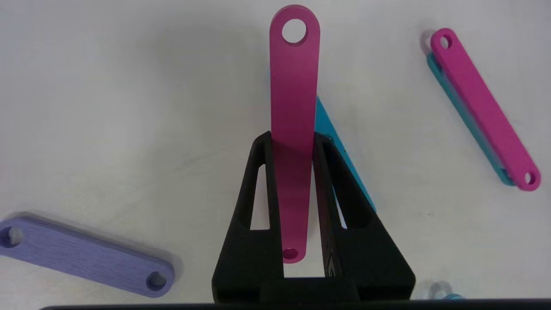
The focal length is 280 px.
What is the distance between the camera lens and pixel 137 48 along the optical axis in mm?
157

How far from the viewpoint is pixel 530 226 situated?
0.670ft

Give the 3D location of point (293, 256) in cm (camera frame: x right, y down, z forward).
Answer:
(1.1, 5.4, 14.4)

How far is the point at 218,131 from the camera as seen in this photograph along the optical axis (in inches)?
6.43

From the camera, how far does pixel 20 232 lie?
0.454ft

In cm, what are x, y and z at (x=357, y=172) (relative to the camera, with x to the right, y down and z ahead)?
(5.5, 1.3, 18.0)

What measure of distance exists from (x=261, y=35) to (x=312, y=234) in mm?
127

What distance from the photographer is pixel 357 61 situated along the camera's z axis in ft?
0.605

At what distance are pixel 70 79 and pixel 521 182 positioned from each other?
0.952 feet

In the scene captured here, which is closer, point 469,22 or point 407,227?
point 407,227

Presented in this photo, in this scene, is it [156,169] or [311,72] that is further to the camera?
[156,169]

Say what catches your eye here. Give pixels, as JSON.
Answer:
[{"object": "blue plastic strip", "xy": [340, 150]}]

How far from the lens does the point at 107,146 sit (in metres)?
0.151

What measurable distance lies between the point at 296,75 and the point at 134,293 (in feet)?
0.448

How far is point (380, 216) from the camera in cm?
18.1

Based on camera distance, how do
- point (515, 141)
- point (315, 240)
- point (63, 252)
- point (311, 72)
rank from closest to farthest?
point (311, 72), point (63, 252), point (315, 240), point (515, 141)

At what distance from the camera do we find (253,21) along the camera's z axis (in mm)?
172

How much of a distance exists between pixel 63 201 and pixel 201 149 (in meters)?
0.076
